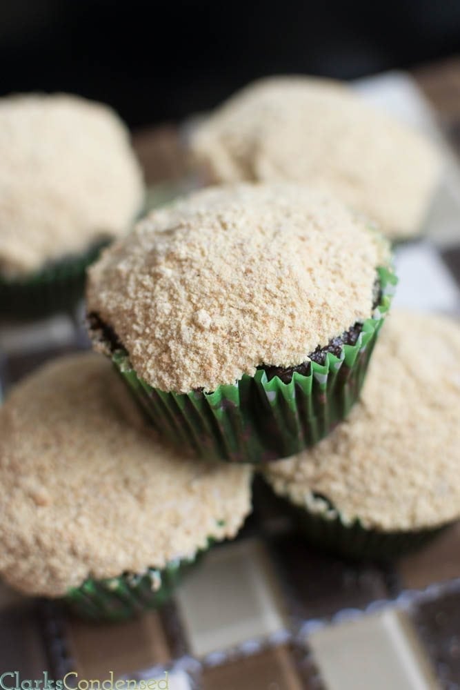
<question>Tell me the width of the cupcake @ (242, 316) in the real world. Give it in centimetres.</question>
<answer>7.0 cm</answer>
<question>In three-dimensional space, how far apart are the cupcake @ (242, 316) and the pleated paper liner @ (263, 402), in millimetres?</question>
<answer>22 mm</answer>
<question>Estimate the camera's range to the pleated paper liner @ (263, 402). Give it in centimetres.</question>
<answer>27.3 cm</answer>
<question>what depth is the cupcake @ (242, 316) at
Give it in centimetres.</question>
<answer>26.4 cm</answer>
